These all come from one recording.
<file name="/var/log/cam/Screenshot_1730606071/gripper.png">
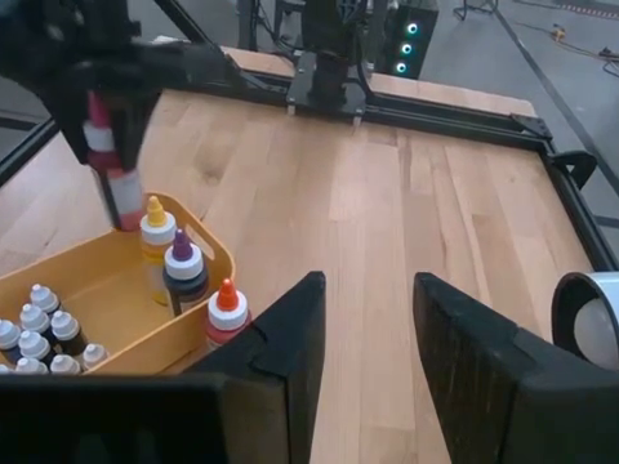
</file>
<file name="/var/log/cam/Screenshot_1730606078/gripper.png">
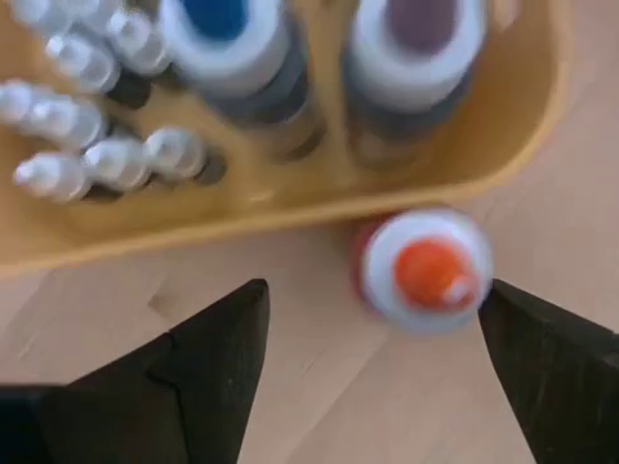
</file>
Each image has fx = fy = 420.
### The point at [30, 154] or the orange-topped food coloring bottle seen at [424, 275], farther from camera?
the point at [30, 154]

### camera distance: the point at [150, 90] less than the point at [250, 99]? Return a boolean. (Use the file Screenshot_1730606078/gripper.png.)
false

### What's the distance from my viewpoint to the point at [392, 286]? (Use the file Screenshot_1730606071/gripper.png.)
17.5 inches

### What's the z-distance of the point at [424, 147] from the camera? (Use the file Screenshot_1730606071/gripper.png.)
25.7 inches

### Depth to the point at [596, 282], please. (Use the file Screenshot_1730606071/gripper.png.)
11.7 inches

